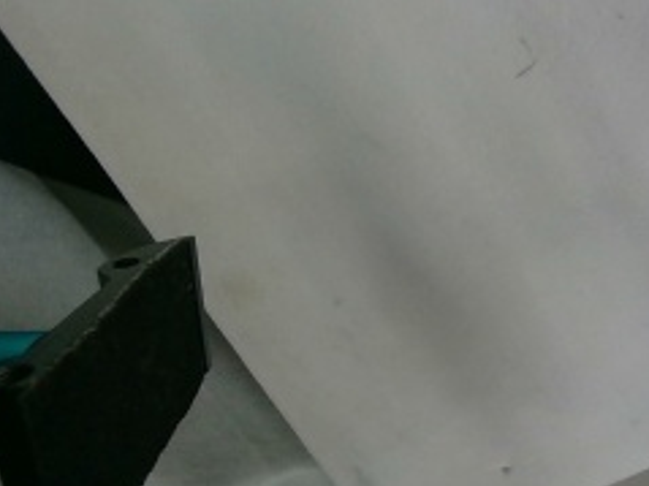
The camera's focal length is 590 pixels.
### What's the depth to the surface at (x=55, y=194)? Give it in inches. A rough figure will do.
11 inches.

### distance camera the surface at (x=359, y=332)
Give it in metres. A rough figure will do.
0.15 metres.

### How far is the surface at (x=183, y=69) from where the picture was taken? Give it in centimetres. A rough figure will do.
14 centimetres.

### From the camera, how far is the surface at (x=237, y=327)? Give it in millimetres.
158 millimetres.

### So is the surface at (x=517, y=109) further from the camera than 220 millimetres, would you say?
No.

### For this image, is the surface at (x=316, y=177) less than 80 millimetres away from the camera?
No.

